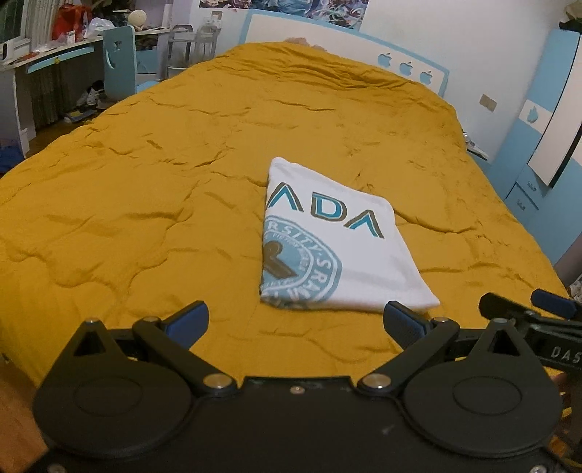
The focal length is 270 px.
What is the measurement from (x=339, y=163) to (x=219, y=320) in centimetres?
53.6

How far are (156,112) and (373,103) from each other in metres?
1.10

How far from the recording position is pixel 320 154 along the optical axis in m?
0.70

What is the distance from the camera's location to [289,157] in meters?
0.64

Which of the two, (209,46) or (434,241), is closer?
(434,241)

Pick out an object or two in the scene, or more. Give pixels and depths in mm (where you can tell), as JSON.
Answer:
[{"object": "bed", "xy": [145, 218], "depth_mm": 380}, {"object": "folded white T-shirt", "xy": [338, 262]}, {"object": "wardrobe", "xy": [546, 145]}]

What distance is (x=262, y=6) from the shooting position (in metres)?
1.35

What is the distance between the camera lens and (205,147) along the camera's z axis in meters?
0.59

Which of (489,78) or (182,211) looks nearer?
(182,211)

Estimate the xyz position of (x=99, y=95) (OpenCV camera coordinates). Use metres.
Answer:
(-1.669, -1.217, 1.611)

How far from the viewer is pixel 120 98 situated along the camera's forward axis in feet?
3.28

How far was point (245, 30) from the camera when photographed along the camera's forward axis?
1.48m

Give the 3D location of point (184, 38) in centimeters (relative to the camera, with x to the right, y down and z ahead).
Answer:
(-69.8, -125.5, 125.2)

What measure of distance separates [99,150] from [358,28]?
1.76 meters

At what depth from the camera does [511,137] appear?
5.310 feet

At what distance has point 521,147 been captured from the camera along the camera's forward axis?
1.50m

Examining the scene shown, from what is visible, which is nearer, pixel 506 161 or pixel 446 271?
pixel 446 271

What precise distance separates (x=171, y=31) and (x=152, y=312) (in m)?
1.79
